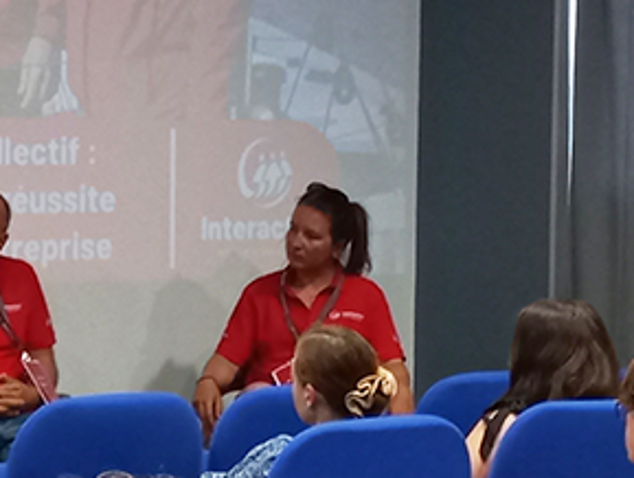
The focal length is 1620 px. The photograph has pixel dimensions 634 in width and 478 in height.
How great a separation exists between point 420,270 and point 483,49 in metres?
0.93

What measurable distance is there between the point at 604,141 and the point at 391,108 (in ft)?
3.15

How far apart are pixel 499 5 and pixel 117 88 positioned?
1508mm

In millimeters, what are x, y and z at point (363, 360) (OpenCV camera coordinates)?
(97, 259, 3461)

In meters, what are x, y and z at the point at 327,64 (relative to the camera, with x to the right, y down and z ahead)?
(0.04, -0.68, 6.40)

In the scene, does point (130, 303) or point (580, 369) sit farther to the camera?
point (130, 303)

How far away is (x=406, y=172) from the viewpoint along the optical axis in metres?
6.63

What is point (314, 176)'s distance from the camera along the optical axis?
20.9 ft

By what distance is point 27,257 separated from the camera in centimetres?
573

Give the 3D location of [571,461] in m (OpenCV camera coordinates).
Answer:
(0.52, 0.45, 3.35)

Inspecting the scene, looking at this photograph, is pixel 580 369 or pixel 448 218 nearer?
pixel 580 369

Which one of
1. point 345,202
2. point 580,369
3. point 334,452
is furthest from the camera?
point 345,202

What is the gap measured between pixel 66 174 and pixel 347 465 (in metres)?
2.93

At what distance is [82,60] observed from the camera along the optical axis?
5.83 meters

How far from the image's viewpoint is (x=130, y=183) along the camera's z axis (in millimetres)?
5932

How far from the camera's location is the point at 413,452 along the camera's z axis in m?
3.17

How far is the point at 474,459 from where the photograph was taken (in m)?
3.67

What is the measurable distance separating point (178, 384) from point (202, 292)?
36 centimetres

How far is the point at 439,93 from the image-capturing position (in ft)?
21.5

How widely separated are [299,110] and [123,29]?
801 mm

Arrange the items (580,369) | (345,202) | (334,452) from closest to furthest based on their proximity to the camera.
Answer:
(334,452) < (580,369) < (345,202)

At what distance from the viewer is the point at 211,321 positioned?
6146mm

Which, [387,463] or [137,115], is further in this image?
[137,115]
